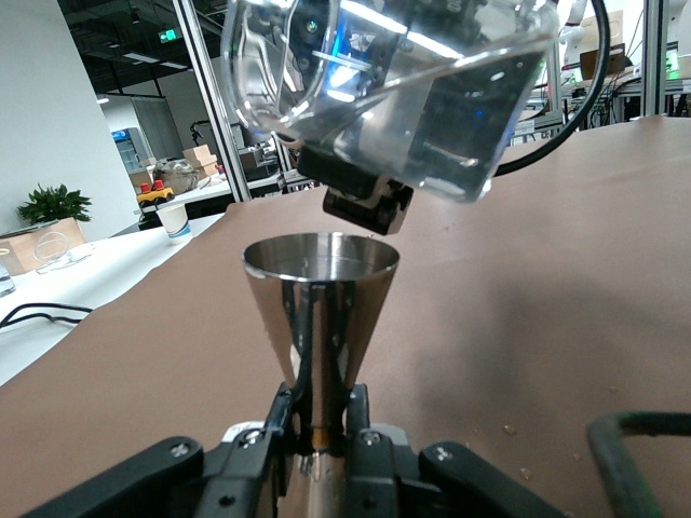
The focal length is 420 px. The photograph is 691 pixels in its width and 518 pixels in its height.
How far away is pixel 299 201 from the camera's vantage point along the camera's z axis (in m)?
1.105

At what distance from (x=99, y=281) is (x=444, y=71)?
33.27 inches

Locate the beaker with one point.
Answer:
(394, 91)

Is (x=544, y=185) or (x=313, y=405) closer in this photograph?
(x=313, y=405)

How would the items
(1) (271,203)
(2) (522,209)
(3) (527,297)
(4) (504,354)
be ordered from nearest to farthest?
(4) (504,354), (3) (527,297), (2) (522,209), (1) (271,203)

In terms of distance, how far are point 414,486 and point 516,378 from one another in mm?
206

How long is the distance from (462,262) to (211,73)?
3.175ft

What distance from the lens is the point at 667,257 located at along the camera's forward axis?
0.395 m

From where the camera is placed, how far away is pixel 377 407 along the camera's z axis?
0.958 ft

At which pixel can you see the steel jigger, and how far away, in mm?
(319, 313), 108 mm

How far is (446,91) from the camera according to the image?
0.580 feet

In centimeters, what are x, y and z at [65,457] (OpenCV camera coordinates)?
(-21.7, 14.8, 31.7)

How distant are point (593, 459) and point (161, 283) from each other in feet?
2.131

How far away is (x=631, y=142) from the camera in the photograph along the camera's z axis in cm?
88.2

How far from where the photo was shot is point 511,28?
0.164m

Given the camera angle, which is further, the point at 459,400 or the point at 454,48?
the point at 459,400

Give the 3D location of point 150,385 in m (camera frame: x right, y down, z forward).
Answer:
(-0.184, 0.114, 0.387)

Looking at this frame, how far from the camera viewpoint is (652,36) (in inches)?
41.76

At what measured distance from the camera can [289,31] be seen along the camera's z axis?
18.6 cm
